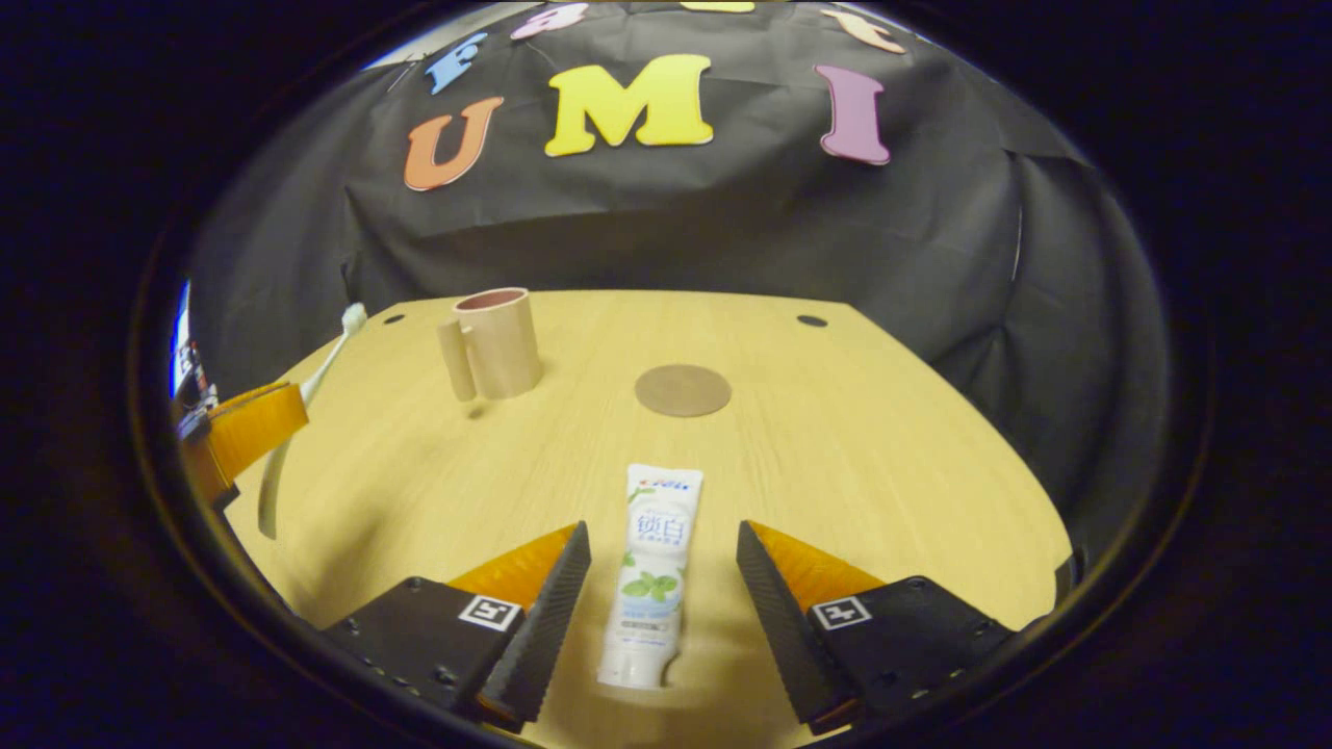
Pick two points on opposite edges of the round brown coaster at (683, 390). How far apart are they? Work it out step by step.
Physical size ≈ 9.1 cm
Opposite edges: (635, 391), (732, 391)
Apparent size = 732 - 635 = 97 px
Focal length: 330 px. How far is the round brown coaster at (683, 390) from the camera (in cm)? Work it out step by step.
Depth = focal length × physical size / apparent size = 330 × 9.1 / 97 = 31.0 cm
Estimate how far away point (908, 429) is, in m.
0.254
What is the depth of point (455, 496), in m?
0.181
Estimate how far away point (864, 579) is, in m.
0.081
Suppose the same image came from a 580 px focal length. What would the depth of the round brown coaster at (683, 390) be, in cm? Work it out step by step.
Depth = focal length × physical size / apparent size = 580 × 9.1 / 97 = 54.4 cm
